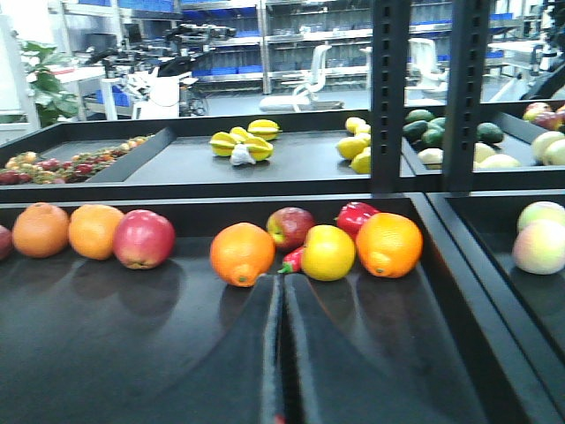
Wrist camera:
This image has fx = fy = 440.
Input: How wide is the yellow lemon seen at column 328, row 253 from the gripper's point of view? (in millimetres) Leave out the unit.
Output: 74
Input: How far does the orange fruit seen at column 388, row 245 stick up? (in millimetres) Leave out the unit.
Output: 85
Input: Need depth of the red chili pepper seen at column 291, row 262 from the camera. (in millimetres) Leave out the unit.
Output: 665
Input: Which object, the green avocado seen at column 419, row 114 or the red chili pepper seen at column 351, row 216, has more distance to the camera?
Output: green avocado
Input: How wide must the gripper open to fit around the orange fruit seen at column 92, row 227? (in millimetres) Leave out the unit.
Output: 79
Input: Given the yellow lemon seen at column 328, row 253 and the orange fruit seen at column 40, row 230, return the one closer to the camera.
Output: yellow lemon
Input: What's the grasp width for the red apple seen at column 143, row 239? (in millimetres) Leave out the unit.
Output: 92
